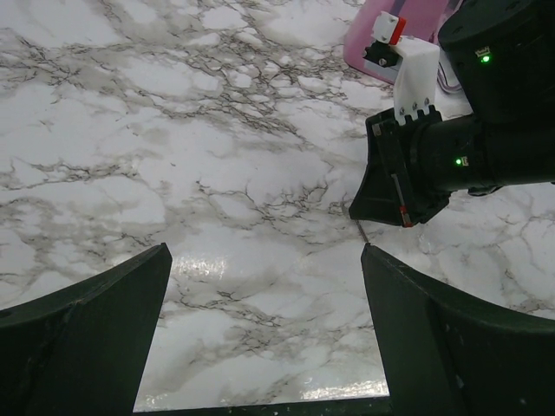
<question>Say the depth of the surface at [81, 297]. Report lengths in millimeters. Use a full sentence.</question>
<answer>The camera is separated from the surface at [81, 297] by 88 mm.</answer>
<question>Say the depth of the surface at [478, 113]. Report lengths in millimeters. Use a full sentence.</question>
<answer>The camera is separated from the surface at [478, 113] by 211 mm.</answer>
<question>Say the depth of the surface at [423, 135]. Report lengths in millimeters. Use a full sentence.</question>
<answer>The camera is separated from the surface at [423, 135] by 269 mm.</answer>
